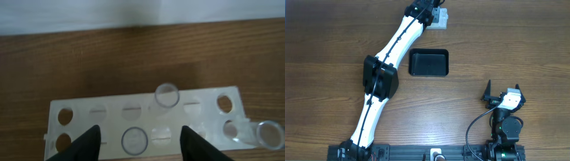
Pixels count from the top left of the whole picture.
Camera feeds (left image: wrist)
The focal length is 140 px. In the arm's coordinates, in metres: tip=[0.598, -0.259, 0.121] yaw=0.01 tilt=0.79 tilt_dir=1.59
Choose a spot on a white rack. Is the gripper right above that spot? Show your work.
White rack: pixel (114, 105)
Spot straight below the gripper: (140, 133)
Error right in the image: about -0.025 m
Error up in the image: about 0.024 m
Image right, in the arm's axes = (cos(yaw), sin(yaw)) = (cos(0.01), sin(0.01)) = (1.000, 0.010)
Image up, in the arm's axes = (-sin(yaw), cos(yaw)) = (-0.010, 1.000)
Move = error right * image right + error up * image up = -0.025 * (1.000, 0.010) + 0.024 * (-0.010, 1.000) = (-0.025, 0.024) m
New position = tip + move = (0.598, -0.259) + (-0.025, 0.024) = (0.573, -0.235) m
Distance to move = sqrt((-0.025)^2 + 0.024^2) = 0.035 m
Lined up (within 0.02 m)? 0.035 >= 0.02, so no
